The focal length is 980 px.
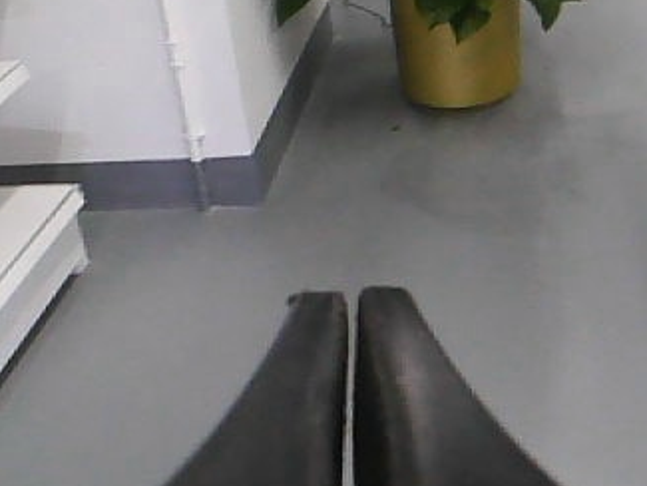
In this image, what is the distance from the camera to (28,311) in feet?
5.59

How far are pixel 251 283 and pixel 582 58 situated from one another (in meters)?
1.16

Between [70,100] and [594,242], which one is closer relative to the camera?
[594,242]

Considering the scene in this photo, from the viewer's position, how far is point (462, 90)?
222.3 cm

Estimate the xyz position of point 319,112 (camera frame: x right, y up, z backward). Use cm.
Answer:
(-1.2, 31.3, -235.3)

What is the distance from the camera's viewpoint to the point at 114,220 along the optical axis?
2.05 m

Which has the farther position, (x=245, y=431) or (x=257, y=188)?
(x=257, y=188)

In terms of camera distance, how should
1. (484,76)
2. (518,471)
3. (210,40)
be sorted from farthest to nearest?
(484,76) → (210,40) → (518,471)

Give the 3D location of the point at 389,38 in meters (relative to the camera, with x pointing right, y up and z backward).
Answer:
(0.179, 0.563, -2.682)

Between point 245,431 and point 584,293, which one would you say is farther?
point 584,293

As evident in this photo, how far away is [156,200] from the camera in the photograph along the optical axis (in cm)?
206.3

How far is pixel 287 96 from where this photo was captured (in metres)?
2.23

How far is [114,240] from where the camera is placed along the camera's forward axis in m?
1.98

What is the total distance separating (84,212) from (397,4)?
822mm

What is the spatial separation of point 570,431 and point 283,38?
3.734 ft

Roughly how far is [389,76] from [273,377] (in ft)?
7.97

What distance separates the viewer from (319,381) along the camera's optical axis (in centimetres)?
9.5

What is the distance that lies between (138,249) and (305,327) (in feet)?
6.10

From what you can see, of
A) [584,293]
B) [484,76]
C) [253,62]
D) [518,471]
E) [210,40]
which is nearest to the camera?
[518,471]

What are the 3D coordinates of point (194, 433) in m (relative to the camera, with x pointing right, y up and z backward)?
(-0.189, -0.274, -1.493)

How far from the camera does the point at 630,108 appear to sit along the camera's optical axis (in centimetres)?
221.5

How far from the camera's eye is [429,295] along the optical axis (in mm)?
1718

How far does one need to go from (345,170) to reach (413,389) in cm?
202.9
